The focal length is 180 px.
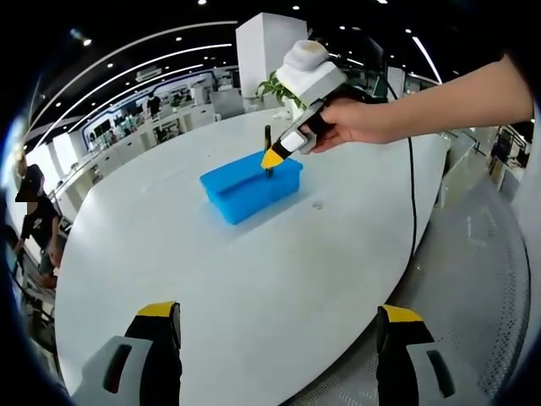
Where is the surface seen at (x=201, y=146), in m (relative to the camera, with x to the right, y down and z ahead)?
(-0.306, -0.280, 0.609)

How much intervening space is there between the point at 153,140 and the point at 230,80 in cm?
339.6

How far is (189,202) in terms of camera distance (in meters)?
0.350

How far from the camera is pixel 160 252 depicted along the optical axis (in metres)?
0.256

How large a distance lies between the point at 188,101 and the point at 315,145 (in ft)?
16.892

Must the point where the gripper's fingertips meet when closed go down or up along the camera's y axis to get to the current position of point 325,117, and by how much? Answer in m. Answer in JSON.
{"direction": "up", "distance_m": 0.179}

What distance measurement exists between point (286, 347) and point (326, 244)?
0.506 ft

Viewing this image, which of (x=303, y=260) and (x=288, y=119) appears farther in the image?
(x=288, y=119)

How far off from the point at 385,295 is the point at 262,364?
17.1cm

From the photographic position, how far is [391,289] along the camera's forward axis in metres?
0.191

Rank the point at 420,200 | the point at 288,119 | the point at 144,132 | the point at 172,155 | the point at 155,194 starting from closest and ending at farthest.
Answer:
the point at 420,200, the point at 155,194, the point at 172,155, the point at 288,119, the point at 144,132

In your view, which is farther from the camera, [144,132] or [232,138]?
[144,132]

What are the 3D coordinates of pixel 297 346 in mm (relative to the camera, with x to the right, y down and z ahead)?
(19, 138, 156)

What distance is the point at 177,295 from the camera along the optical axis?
0.202 meters

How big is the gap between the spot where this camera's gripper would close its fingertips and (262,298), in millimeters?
98

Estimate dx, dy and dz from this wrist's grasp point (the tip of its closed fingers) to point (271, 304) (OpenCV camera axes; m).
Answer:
(-0.013, 0.043, 0.080)

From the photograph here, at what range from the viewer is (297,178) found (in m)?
0.334

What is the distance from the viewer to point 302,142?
0.209 m

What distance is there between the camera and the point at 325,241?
0.849 ft

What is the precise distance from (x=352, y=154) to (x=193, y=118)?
242.0 centimetres

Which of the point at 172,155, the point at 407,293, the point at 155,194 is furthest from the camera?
the point at 172,155

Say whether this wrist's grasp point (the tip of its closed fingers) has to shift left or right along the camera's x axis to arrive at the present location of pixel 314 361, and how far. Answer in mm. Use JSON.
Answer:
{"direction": "right", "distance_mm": 32}

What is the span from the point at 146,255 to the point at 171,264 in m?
0.069

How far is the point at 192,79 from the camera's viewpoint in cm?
376.0

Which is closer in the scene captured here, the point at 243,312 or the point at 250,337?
the point at 250,337

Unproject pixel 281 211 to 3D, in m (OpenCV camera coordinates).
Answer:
(0.003, -0.013, 0.312)

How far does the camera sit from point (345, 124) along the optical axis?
0.183 metres
